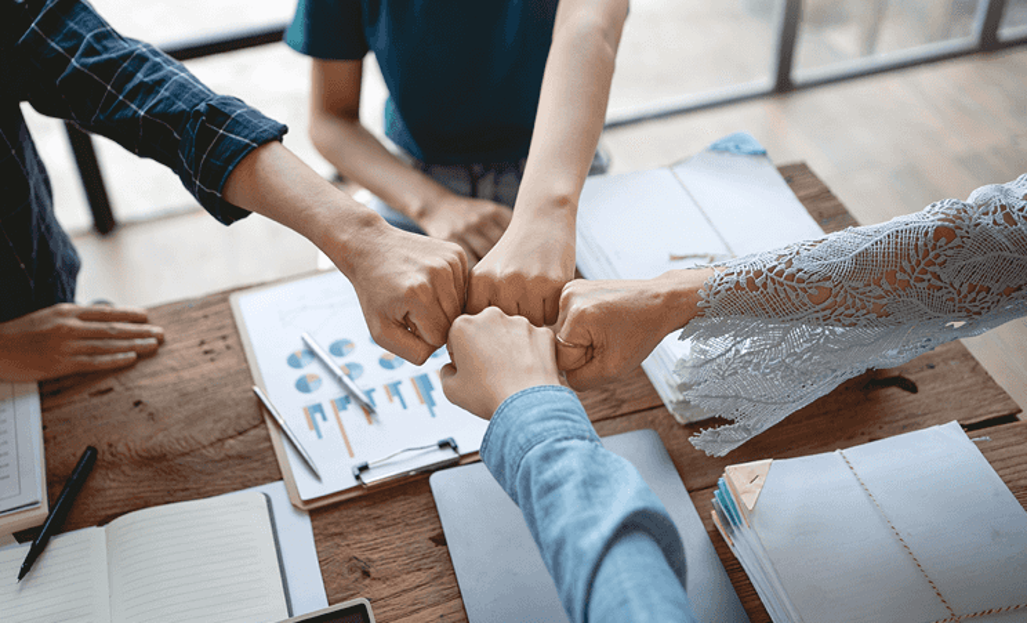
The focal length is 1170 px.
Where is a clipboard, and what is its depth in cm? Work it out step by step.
Position in the image: (340, 413)
Opposite edges: (246, 289), (423, 471)
Size in pixels = sqrt((423 - 246)**2 + (471 - 289)**2) = 254 px
Actual size ~ 25.4 cm
Depth = focal length * actual size / size in pixels = 1170 * 25.4 / 254 = 117.0 cm
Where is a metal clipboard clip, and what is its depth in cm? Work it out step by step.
Position in the image: (409, 468)
Opposite edges: (354, 477), (458, 451)
Size in pixels = sqrt((458 - 354)**2 + (477 - 451)**2) = 107 px
Actual size ~ 10.1 cm
Depth = focal length * actual size / size in pixels = 1170 * 10.1 / 107 = 110.4 cm
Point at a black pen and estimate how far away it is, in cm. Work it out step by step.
Position in the image: (60, 507)
Opposite edges: (18, 580), (94, 448)
Size in pixels = sqrt((94 - 18)**2 + (580 - 448)**2) = 152 px
Actual size ~ 14.0 cm
Depth = focal length * actual size / size in pixels = 1170 * 14.0 / 152 = 107.8 cm
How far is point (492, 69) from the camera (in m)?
1.43
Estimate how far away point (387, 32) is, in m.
1.38
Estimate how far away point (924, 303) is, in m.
1.03
